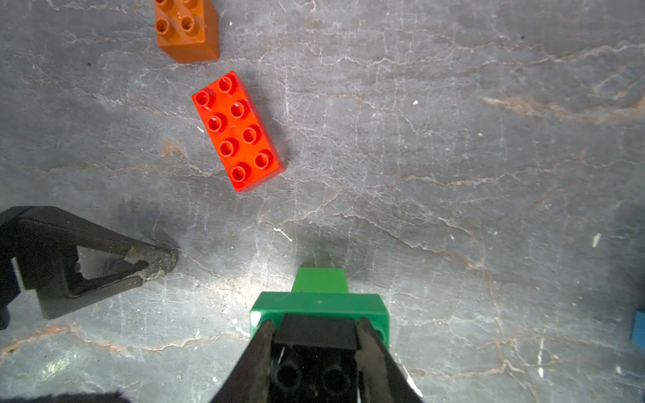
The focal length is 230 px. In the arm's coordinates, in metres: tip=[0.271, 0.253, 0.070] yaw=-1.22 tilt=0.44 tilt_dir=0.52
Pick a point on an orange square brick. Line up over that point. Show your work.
Orange square brick: at (186, 18)
Going straight down, the gripper lands at: (317, 329)
Error right in the image ≈ -0.084 m
Error up in the image ≈ 0.153 m
Image right, in the arm's axes = (cos(yaw), sin(yaw)) = (cos(-1.22), sin(-1.22)) = (0.344, -0.939)
Image up, in the arm's axes = (-sin(yaw), cos(yaw)) = (0.939, 0.344)
Move = error right × image right + error up × image up = -0.084 × (0.344, -0.939) + 0.153 × (0.939, 0.344) = (0.115, 0.132) m
Target = tip + move = (0.271, 0.253) + (0.115, 0.132) = (0.386, 0.385) m
Length of the move = √(0.115² + 0.132²) = 0.175 m
Lined up before the move (within 0.02 m)? 0.175 ≥ 0.02, so no
